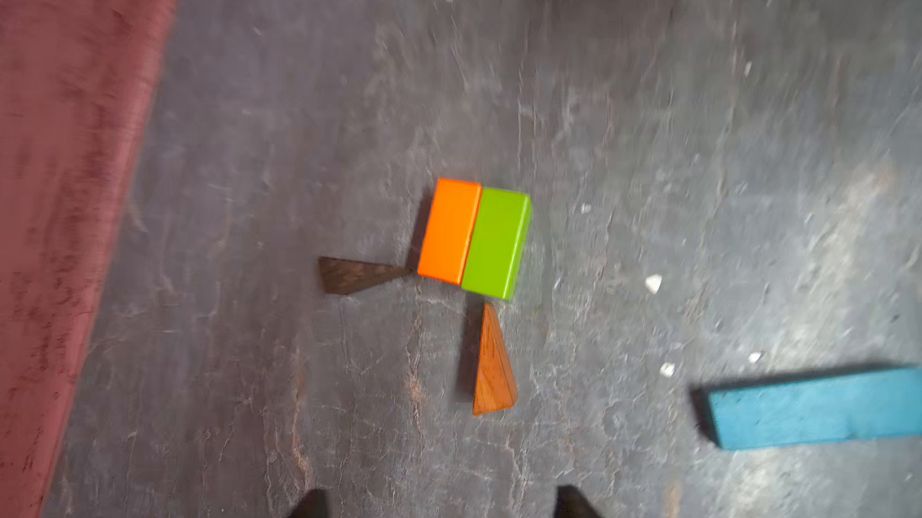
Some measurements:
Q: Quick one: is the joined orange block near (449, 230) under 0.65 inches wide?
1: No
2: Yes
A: 1
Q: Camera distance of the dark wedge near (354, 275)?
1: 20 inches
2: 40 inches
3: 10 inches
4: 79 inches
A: 3
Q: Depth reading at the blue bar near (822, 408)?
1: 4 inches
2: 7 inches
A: 2
